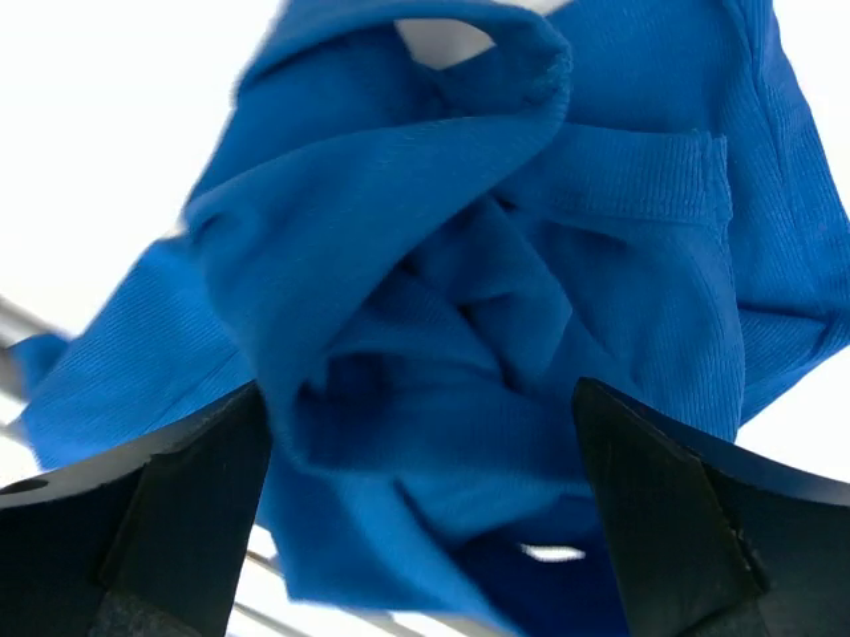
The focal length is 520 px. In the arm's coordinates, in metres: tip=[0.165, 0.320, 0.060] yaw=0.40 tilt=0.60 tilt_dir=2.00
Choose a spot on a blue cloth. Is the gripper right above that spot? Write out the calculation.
Blue cloth: pixel (674, 159)
Where the gripper would land: (424, 392)
Offset right in the picture ≈ 0.073 m
Offset up in the picture ≈ 0.064 m
Picture right, in the arm's axes = (cos(yaw), sin(yaw)) = (cos(0.40), sin(0.40)) = (0.921, 0.389)
Picture up, in the arm's axes = (-sin(yaw), cos(yaw)) = (-0.389, 0.921)
Move = offset right × picture right + offset up × picture up = 0.073 × (0.921, 0.389) + 0.064 × (-0.389, 0.921) = (0.042, 0.087) m
Goal = tip + move = (0.165, 0.320) + (0.042, 0.087) = (0.207, 0.407) m
Distance to move = √(0.042² + 0.087²) = 0.097 m
Lined up (within 0.02 m)? 0.097 ≥ 0.02, so no
